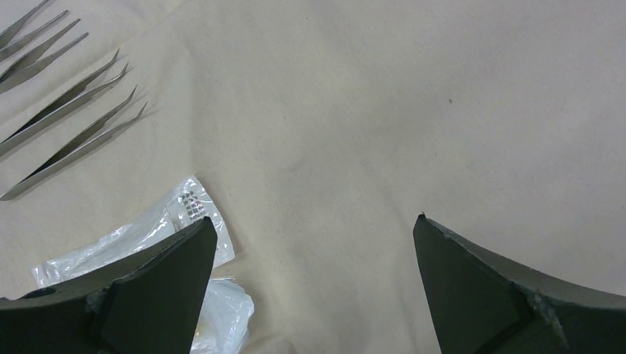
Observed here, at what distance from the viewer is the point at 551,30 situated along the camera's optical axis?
8.80 inches

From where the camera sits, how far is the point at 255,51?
0.778ft

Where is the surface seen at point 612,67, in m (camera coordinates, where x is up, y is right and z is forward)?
(0.068, 0.186, 0.218)

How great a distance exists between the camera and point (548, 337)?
0.062 meters

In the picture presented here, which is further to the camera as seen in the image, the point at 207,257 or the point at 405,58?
the point at 405,58

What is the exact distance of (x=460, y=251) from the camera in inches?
4.04

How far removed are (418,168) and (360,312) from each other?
9.5 cm

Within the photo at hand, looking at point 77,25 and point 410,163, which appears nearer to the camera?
point 410,163

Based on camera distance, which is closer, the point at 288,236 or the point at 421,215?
the point at 421,215

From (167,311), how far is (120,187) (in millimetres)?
162

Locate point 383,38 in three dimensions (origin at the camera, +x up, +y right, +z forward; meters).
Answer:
(0.089, 0.046, 0.231)

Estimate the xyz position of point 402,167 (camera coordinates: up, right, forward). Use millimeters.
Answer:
(6, 56, 222)

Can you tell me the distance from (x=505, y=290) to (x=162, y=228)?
8.05 inches

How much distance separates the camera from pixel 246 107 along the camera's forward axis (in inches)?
9.21

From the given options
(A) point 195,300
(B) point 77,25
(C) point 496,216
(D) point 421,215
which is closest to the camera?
(A) point 195,300

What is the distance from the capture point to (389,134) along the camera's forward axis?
0.738ft

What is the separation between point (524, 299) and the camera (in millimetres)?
70

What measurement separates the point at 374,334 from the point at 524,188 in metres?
0.127

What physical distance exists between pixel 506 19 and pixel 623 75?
79 mm

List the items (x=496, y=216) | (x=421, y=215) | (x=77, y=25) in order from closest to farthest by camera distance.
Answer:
(x=421, y=215), (x=496, y=216), (x=77, y=25)

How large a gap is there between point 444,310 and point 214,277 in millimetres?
153

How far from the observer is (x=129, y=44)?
0.245 metres

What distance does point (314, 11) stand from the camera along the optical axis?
237 millimetres
